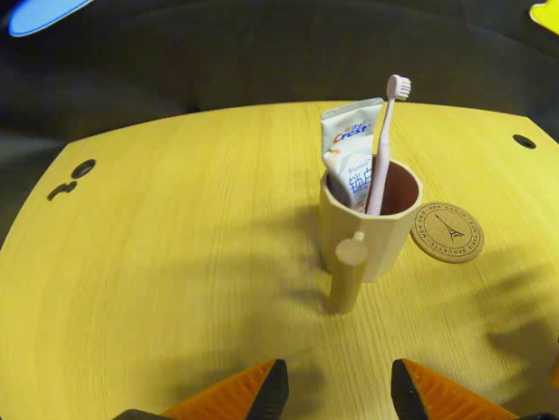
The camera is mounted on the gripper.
Tell me how far into the scene the spot at <118, 250> sits, measured from the camera.
~30.7 centimetres
Could you estimate how far the spot at <276, 158> is from the camera?
~39.8 centimetres
What's the camera depth reading for the spot at <327, 35>?
~37.3 centimetres
The spot at <542, 54> and the spot at <547, 370>: which of them is farther from the lens?
the spot at <542, 54>
How far back from the lens is the spot at <144, 257>?
~29.5 centimetres
distance camera the spot at <155, 203>
~35.6 centimetres
How much is the distance from the spot at <144, 257> to the spot at <118, 250>?
~4.6 centimetres
